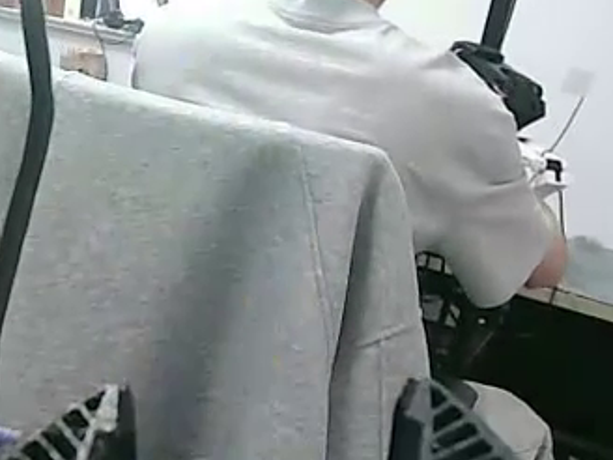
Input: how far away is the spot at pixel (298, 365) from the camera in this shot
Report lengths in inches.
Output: That's 23.0 inches.
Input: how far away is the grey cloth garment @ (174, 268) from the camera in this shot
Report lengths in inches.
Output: That's 22.0 inches.
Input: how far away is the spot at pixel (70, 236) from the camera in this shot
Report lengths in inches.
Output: That's 22.5 inches.
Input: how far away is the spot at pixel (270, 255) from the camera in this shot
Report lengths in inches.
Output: That's 22.4 inches.
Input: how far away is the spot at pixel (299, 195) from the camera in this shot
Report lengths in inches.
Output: That's 22.0 inches.
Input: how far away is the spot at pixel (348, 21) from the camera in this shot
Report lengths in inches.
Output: That's 32.2 inches.
